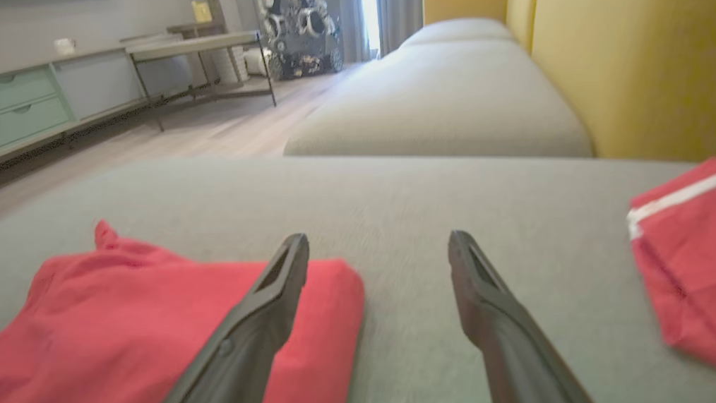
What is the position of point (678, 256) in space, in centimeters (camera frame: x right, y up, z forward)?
(18.3, -3.1, 18.5)

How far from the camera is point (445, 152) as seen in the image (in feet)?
1.90

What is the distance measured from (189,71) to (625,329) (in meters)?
3.25

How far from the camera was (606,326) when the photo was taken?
0.561 feet

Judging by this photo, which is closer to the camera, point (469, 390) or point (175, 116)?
point (469, 390)

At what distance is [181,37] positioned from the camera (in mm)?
2734

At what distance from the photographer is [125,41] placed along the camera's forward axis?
2385 mm

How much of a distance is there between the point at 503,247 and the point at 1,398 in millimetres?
292

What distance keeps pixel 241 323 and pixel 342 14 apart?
396.3 cm

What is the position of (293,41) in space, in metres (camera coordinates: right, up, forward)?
(-0.597, 1.481, 3.311)

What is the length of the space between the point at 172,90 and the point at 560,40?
2.66 m

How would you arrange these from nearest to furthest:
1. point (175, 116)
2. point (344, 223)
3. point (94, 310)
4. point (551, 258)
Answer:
point (94, 310) < point (551, 258) < point (344, 223) < point (175, 116)

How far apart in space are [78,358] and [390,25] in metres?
3.81

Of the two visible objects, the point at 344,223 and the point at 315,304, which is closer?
the point at 315,304

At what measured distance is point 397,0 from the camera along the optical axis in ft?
11.05

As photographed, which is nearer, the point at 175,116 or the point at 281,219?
the point at 281,219

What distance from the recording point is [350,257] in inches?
9.79

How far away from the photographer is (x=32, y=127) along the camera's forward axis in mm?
1817

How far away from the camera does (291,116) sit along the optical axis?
84.11 inches

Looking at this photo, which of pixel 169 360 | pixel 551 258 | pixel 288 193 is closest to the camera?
pixel 169 360

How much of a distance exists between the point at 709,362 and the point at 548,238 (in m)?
0.11

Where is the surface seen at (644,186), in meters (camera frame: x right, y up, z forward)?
(0.249, 0.013, 0.288)

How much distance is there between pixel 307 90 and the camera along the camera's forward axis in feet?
9.08
